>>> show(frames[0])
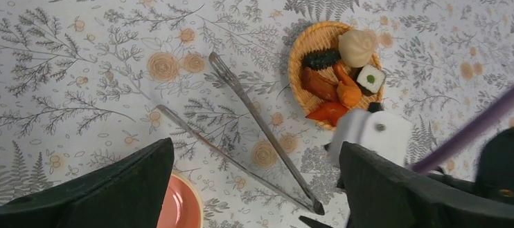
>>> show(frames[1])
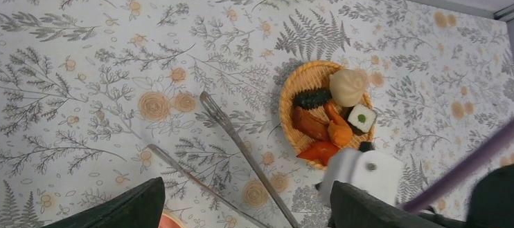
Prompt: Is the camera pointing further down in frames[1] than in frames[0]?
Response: No

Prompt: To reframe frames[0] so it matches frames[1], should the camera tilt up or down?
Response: Up

